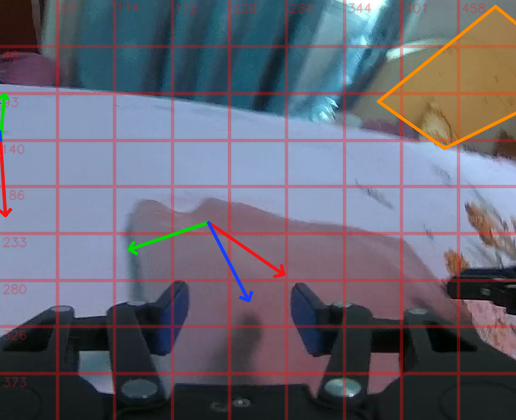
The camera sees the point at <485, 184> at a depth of 60 centimeters.
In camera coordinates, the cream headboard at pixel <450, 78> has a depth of 145 centimeters.
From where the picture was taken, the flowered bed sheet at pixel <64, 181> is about 23 centimeters away.
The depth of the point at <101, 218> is 22 centimeters.
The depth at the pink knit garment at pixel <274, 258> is 22 centimeters.
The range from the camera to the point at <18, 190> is 21 centimeters.
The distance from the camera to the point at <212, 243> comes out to 21 centimeters.
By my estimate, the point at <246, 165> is 34 centimeters from the camera.
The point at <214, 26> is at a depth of 105 centimeters.
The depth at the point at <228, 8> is 102 centimeters.
